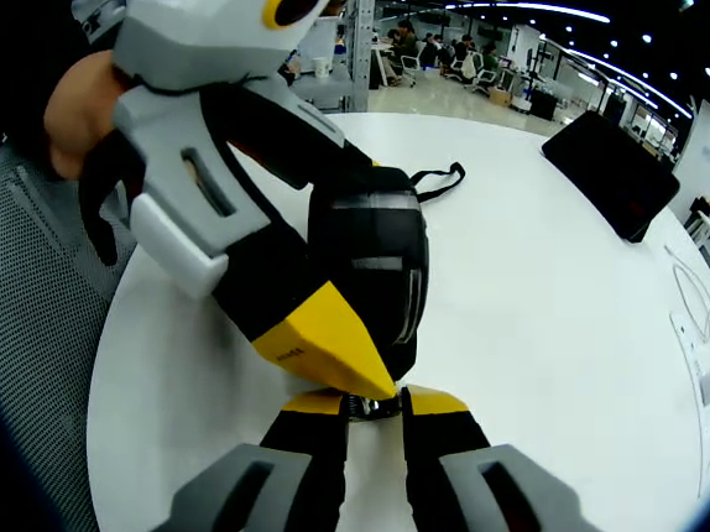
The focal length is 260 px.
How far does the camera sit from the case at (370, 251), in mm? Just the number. 83
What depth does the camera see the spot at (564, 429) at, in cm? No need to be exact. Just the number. 10
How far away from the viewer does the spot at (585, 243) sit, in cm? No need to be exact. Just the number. 20
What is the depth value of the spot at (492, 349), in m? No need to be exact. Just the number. 0.14
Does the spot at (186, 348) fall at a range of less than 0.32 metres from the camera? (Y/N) Y
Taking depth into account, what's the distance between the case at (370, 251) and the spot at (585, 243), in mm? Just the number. 270
